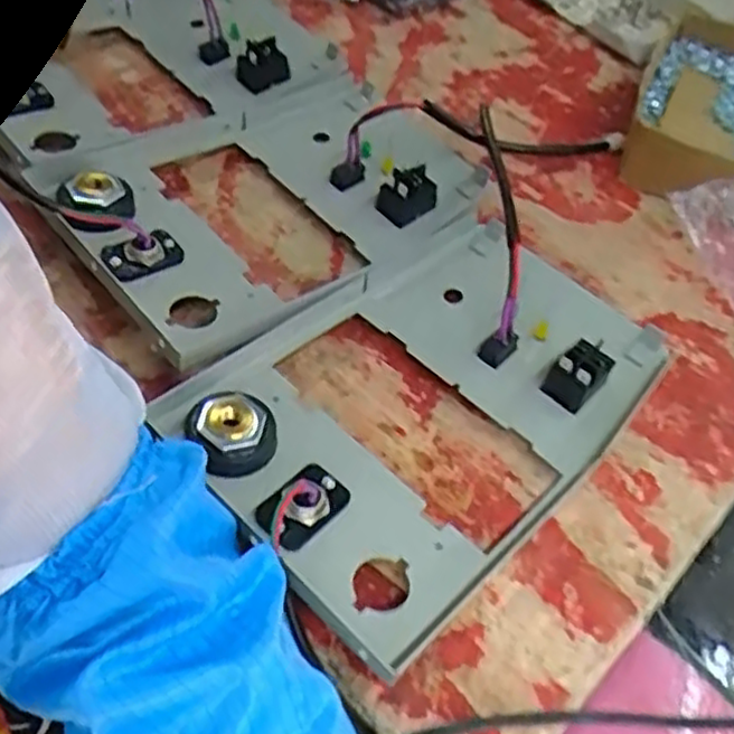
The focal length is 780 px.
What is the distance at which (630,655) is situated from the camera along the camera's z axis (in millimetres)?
327

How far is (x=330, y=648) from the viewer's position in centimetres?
30.8

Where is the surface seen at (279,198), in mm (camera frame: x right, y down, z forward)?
(-52, -100, 464)

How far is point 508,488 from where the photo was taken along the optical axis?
0.36m

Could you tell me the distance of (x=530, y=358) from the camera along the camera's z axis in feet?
1.33

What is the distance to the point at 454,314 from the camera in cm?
41.1

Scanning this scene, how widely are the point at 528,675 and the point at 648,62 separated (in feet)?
1.51

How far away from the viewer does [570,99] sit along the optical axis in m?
0.56

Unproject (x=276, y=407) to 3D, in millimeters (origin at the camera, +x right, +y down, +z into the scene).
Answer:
(-40, 18, 350)

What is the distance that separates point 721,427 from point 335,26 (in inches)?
15.72

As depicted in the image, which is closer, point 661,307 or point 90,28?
point 661,307

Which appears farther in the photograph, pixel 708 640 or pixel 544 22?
pixel 544 22

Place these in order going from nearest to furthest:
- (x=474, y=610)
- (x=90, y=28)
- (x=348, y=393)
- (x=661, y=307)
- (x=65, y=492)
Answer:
(x=65, y=492) < (x=474, y=610) < (x=348, y=393) < (x=661, y=307) < (x=90, y=28)

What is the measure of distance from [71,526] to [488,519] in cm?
18.2

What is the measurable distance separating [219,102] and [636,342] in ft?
0.96

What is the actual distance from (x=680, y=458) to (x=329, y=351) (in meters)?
0.18

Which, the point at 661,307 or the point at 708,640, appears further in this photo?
the point at 661,307

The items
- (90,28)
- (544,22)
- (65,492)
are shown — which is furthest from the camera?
(544,22)

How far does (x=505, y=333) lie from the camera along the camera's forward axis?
391mm

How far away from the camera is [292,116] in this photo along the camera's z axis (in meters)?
0.50

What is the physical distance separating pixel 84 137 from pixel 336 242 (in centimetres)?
15.7

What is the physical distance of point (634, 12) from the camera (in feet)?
2.10

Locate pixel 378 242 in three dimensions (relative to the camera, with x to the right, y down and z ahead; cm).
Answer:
(0.7, -7.0, 43.7)
